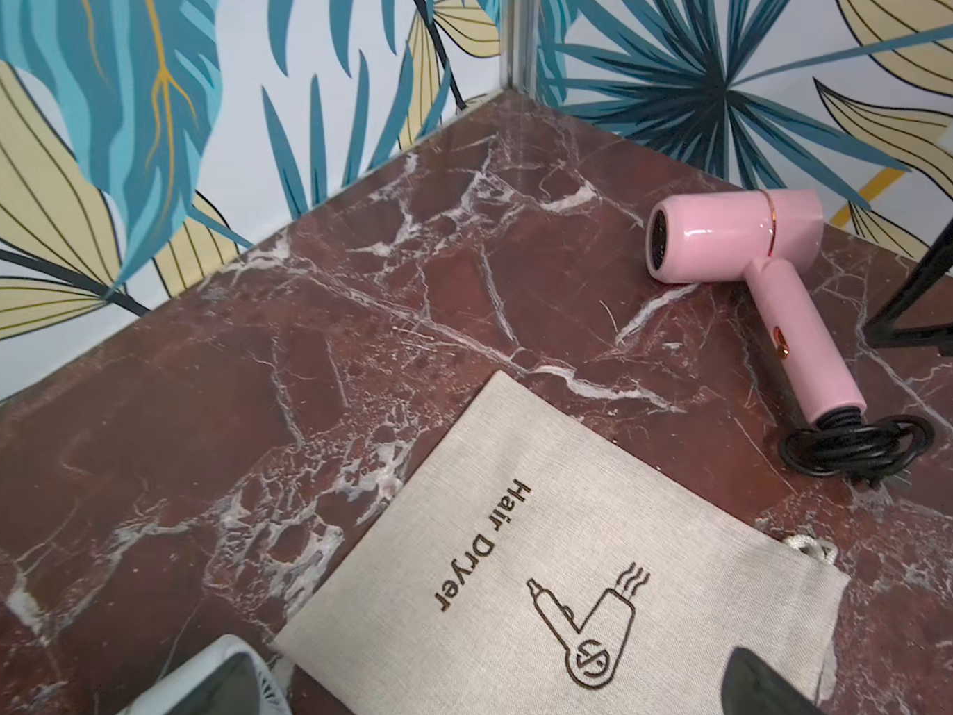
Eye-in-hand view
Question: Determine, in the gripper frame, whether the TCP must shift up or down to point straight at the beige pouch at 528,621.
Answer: down

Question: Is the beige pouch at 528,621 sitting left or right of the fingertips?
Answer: right

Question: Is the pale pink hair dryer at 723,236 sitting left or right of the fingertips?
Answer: right

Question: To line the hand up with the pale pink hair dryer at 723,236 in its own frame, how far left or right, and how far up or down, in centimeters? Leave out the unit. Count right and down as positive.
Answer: [18.3, -3.3]

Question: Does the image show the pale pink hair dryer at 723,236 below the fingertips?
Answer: no

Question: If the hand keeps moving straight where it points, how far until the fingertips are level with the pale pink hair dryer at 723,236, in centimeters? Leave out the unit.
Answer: 31.8

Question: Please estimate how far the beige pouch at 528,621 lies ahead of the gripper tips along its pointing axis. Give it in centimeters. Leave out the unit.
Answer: 12.6

